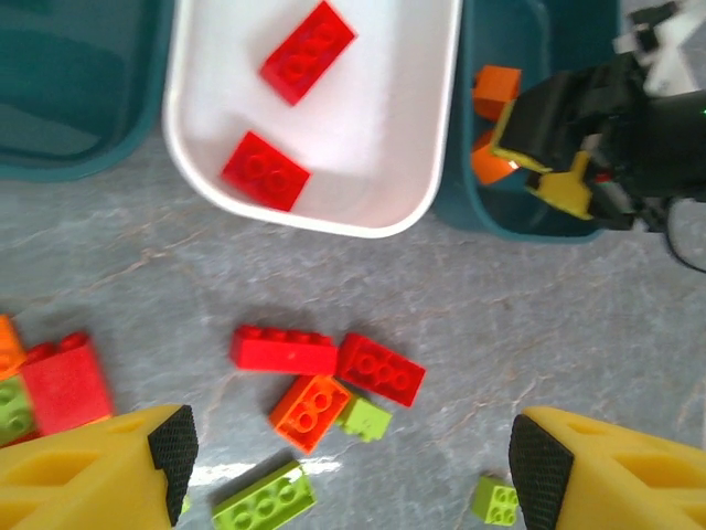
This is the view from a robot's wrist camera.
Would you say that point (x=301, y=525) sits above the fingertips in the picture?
No.
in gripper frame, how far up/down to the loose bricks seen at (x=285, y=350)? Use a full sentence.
The up/down offset of the loose bricks seen at (x=285, y=350) from the tool axis, in the gripper frame, is 3.6 in down.
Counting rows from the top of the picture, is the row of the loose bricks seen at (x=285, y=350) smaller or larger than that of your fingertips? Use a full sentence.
The row number is smaller for the loose bricks seen at (x=285, y=350).
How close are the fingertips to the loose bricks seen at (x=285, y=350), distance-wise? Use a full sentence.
The gap between the jaw tips and the loose bricks seen at (x=285, y=350) is about 7.1 in.
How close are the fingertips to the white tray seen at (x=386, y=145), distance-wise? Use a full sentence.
The gap between the jaw tips and the white tray seen at (x=386, y=145) is about 10.4 in.
